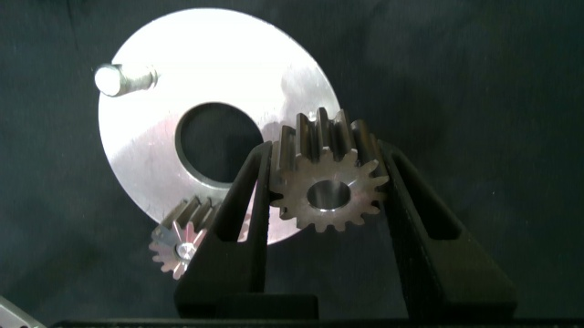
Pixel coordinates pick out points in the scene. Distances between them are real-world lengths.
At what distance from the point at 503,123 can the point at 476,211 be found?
5.4cm

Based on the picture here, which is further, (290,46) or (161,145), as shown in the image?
(161,145)

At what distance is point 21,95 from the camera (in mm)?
169

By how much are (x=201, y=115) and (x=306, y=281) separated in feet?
0.429

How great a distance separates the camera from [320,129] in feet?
0.332

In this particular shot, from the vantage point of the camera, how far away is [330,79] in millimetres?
151

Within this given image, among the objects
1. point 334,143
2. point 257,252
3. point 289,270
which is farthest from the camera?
point 289,270

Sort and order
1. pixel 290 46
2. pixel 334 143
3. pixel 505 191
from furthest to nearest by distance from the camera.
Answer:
pixel 505 191 > pixel 290 46 > pixel 334 143

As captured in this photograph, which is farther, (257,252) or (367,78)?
(367,78)

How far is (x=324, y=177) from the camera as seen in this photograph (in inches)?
3.84

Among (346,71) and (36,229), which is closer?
(346,71)

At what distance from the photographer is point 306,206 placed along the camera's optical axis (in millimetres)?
104

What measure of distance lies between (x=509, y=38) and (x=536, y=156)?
0.065 meters

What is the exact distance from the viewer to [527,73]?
0.469ft

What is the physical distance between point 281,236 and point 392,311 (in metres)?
0.102

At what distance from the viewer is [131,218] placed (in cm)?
19.7

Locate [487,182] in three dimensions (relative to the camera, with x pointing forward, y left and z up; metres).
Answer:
(0.167, -0.108, -0.010)

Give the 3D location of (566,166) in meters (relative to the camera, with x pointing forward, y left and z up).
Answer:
(0.159, -0.146, -0.001)

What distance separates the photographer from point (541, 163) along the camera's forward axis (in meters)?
0.160

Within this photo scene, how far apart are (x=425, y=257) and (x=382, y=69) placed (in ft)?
0.342

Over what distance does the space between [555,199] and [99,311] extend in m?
0.327

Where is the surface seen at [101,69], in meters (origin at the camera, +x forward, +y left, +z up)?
(0.124, 0.082, 0.040)

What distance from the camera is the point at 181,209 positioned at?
0.555ft
